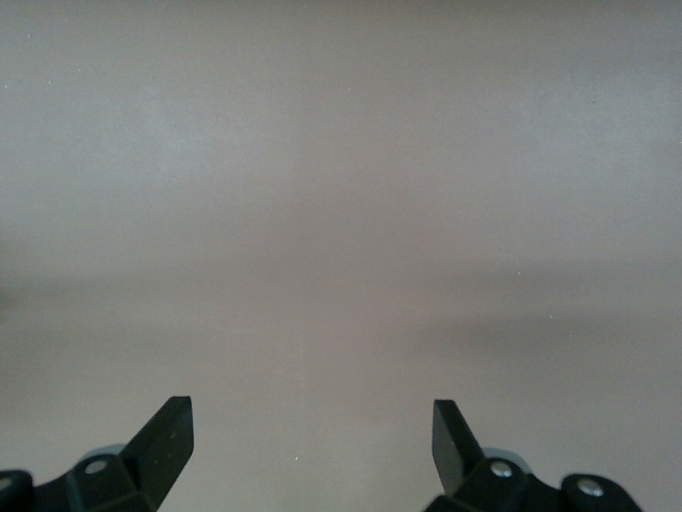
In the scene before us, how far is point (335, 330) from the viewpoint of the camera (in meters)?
0.584

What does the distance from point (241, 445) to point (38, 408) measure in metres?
0.307

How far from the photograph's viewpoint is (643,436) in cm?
60.3

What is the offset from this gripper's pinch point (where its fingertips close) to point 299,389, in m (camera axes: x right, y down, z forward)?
(-0.053, 0.132, 0.436)

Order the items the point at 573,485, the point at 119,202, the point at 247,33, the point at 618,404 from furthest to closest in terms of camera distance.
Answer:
the point at 618,404, the point at 119,202, the point at 247,33, the point at 573,485

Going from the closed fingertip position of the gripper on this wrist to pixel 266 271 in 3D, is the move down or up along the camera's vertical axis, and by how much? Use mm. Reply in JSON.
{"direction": "up", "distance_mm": 41}

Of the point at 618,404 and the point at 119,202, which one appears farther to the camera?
the point at 618,404

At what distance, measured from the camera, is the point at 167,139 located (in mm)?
544

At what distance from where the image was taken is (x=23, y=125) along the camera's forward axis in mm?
543

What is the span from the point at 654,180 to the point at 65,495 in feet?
2.212

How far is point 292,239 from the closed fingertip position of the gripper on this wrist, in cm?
41.3

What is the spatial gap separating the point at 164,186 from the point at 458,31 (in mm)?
432

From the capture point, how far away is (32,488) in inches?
4.08

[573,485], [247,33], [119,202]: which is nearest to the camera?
[573,485]

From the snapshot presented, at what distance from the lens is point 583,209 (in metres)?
0.551

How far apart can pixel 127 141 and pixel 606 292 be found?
0.685m

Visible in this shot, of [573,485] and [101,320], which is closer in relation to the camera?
[573,485]

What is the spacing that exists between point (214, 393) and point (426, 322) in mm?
325

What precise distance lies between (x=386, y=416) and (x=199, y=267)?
34.4cm

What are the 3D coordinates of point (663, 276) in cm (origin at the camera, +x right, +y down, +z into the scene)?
(44.1, 2.6, 56.3)

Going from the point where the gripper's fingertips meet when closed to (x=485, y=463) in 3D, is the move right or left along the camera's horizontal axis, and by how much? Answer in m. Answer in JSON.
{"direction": "right", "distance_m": 0.048}

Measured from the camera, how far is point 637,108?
1.735 ft

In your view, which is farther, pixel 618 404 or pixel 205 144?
pixel 618 404

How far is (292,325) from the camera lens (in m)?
0.583

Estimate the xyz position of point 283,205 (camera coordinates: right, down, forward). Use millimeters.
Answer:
(-80, -70, 556)

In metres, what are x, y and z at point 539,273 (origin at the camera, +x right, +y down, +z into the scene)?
(0.270, 0.022, 0.566)

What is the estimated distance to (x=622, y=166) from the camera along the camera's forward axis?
0.541 meters
